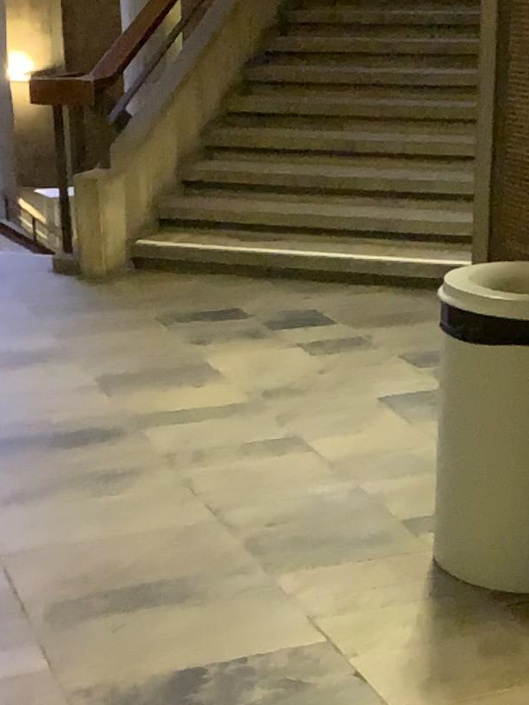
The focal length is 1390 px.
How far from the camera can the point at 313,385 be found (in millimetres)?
4922

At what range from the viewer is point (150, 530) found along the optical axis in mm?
3712

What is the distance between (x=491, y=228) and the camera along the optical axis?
3.86 m

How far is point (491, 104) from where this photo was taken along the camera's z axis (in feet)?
12.4

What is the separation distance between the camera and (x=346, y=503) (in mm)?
3891

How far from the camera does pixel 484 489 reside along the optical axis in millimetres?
3254

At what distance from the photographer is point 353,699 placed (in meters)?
2.84

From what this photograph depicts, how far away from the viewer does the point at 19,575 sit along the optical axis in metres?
3.44
